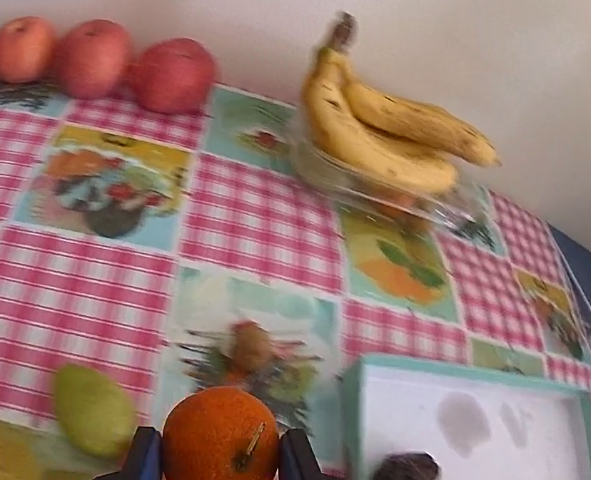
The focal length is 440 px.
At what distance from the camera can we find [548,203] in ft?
1.887

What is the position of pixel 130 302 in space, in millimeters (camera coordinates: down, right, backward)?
(36, -99, -249)

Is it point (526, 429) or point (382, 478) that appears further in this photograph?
point (526, 429)

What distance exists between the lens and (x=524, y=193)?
565 millimetres

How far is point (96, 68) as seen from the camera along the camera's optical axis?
0.332 m

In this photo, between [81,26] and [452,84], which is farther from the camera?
[452,84]

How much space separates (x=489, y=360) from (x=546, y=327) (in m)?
0.126

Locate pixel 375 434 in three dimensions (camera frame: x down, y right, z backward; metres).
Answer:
(0.121, 0.055, -0.258)

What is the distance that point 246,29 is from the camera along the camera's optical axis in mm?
411

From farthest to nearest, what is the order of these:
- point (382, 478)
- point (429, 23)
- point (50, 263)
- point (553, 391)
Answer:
point (429, 23), point (553, 391), point (50, 263), point (382, 478)

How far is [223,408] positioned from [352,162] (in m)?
0.260

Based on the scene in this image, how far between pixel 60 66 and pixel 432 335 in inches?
15.18

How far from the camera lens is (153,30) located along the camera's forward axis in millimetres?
399

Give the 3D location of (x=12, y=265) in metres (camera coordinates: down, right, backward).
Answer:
(0.010, -0.173, -0.230)

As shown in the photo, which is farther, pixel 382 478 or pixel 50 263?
pixel 50 263

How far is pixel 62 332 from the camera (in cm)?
21.9

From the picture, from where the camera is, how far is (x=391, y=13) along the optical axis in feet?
1.319

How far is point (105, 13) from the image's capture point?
1.242 feet

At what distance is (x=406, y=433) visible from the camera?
268 millimetres

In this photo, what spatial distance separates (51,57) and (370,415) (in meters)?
0.397

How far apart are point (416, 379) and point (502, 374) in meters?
0.077

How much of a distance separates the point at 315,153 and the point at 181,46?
0.156 metres

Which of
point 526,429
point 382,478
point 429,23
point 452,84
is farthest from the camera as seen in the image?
point 452,84
